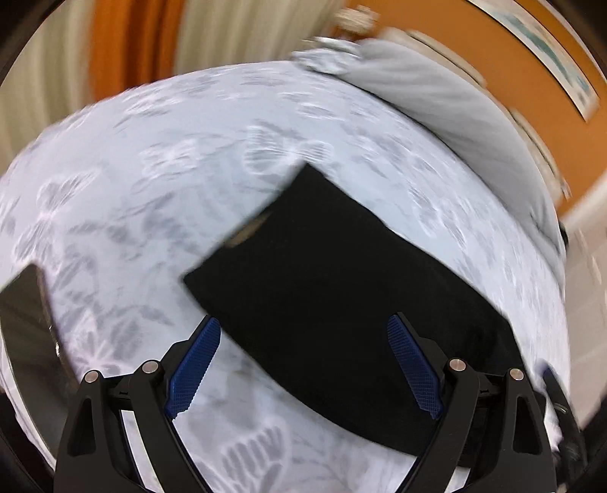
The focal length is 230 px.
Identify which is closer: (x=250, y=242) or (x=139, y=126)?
(x=250, y=242)

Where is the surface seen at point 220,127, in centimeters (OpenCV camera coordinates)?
(-11.2, -17.0, 26.6)

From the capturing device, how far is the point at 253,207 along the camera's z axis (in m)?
0.22

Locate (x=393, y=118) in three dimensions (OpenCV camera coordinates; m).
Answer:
(0.262, -0.402, 0.573)

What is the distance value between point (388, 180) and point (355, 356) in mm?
280

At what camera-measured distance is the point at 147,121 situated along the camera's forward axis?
0.23 meters

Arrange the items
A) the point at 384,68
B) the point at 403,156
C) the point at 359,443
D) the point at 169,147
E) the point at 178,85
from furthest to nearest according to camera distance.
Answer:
the point at 384,68, the point at 403,156, the point at 178,85, the point at 169,147, the point at 359,443

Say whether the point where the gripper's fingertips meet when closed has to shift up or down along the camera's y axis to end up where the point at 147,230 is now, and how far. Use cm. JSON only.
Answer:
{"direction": "up", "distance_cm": 5.6}

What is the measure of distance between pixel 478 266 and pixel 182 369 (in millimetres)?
441

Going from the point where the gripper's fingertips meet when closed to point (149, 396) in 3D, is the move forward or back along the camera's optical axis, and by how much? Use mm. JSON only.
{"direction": "back", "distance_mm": 79}

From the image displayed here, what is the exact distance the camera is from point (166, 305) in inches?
5.81

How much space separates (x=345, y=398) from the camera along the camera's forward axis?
0.15 metres

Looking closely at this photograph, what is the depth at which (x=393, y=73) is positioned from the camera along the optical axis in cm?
54.8

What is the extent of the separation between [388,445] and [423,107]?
83.6 cm

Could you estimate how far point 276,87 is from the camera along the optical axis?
0.40 metres

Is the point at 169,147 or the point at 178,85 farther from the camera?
the point at 178,85

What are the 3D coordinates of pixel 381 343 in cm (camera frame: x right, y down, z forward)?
(6.1, 7.1, 17.4)

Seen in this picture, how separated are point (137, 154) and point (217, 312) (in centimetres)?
20.5

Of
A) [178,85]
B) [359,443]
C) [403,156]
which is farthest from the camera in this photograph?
[403,156]

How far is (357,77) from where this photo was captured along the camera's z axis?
1.921 ft

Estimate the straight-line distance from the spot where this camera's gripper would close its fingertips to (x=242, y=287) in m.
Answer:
0.06

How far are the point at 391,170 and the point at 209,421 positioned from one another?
41.3 centimetres

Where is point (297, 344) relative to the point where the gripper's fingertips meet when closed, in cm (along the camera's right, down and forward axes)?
(-0.5, 2.9, 2.8)

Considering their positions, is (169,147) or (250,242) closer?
(250,242)

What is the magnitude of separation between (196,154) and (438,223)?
1.196ft

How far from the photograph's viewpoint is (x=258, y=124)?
0.30m

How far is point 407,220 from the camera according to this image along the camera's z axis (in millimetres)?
306
